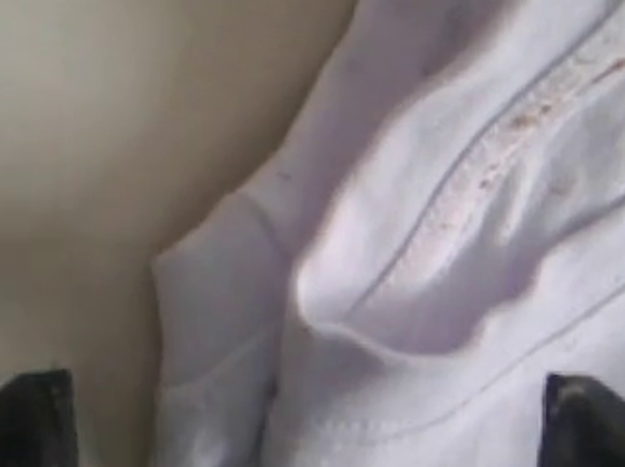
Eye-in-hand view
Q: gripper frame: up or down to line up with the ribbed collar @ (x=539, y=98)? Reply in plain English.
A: Shift up.
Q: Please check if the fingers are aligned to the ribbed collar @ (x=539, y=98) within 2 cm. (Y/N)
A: N.
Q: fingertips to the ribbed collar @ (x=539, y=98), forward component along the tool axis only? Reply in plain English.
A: Something like 2.9 cm.
